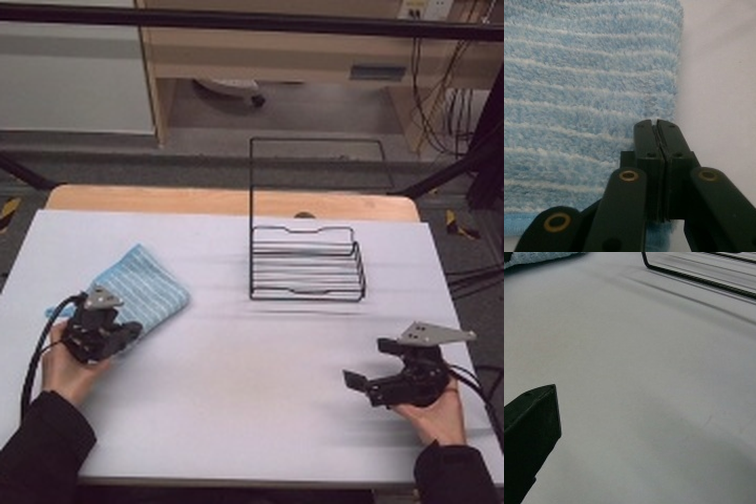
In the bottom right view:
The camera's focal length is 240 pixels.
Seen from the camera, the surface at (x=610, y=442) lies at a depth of 14.9 cm.
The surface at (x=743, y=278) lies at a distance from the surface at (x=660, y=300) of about 8.1 cm.
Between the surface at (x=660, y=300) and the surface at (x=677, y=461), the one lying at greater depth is the surface at (x=660, y=300).
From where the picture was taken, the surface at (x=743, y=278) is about 21.2 cm away.
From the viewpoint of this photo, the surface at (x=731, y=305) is 19.5 cm away.
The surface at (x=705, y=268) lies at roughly 23.8 cm from the camera.
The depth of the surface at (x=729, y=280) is 21.6 cm.
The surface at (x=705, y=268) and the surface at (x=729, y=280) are 3.5 cm apart.
